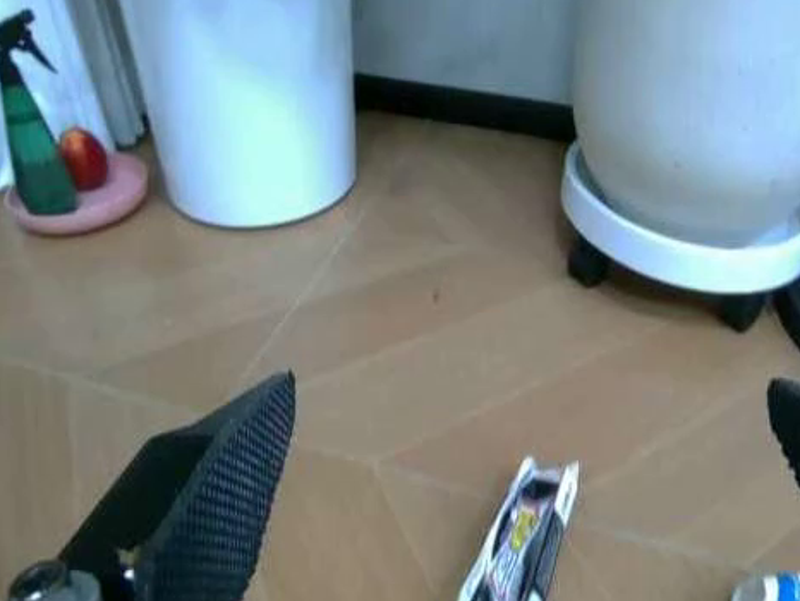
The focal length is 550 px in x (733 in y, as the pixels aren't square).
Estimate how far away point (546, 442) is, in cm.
65.0
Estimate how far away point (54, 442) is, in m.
0.618
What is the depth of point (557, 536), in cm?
53.5
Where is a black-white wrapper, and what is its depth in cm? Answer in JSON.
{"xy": [514, 569], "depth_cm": 51.8}
